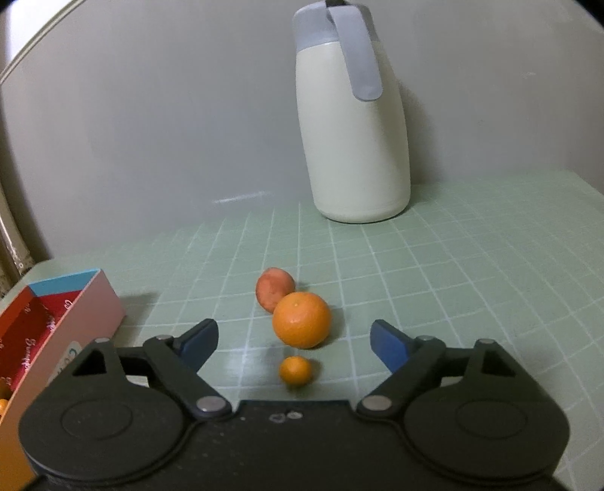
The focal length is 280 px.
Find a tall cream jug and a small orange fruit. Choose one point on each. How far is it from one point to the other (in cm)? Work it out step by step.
Tall cream jug: at (351, 116), depth: about 25.4 cm
Small orange fruit: at (302, 316), depth: about 16.8 cm
Offset in the image plane: about 18.4 cm
Depth offset = 25.4 - 16.8 = 8.6 cm
Distance = sqrt(offset in the image plane^2 + depth offset^2) = sqrt(18.4^2 + 8.6^2) = 20.3 cm
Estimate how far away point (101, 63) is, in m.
0.33
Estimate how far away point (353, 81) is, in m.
0.20
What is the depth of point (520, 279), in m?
0.18
